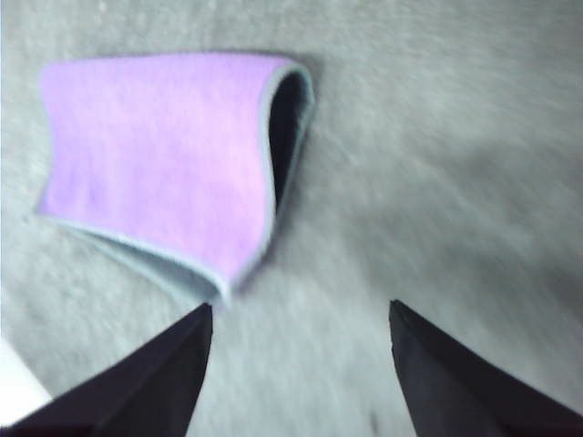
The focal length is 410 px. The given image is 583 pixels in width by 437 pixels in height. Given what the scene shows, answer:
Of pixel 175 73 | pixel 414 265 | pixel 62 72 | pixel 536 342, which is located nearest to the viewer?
pixel 536 342

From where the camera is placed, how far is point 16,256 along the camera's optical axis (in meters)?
0.373

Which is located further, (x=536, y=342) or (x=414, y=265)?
(x=414, y=265)

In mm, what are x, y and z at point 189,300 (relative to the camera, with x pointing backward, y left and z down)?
(-209, 55, 42)

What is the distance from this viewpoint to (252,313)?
200 mm

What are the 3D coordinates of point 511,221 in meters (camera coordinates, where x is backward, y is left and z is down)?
(-0.134, -0.069, 0.001)

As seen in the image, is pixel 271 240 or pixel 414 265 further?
pixel 271 240

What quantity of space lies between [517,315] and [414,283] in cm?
3.4

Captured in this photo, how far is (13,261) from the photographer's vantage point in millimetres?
377

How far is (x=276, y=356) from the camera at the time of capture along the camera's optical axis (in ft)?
0.621

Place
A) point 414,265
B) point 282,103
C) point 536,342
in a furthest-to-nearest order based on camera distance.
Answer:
point 282,103
point 414,265
point 536,342

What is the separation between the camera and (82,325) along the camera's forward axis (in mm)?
296

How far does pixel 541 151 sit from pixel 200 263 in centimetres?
15.8

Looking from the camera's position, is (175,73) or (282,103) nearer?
(282,103)

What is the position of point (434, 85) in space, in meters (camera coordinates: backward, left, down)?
(-0.152, -0.050, -0.049)

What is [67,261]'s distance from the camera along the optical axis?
0.314 meters

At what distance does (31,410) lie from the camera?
34.6 centimetres

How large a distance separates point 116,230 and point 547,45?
0.241 meters

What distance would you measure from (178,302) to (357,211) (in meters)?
0.124

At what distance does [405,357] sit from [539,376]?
52mm

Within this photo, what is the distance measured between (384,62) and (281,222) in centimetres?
8.2

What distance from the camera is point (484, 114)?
141 millimetres

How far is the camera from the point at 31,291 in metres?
0.350
